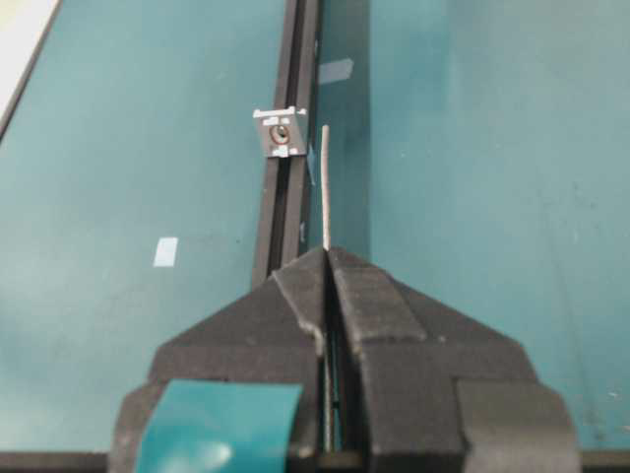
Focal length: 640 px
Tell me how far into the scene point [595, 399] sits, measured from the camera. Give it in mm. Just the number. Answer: 250
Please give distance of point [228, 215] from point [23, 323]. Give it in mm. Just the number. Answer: 116
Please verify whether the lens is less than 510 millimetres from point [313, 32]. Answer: yes
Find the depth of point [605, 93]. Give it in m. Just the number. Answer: 0.343
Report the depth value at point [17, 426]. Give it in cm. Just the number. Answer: 28.6
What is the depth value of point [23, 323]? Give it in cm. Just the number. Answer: 31.9
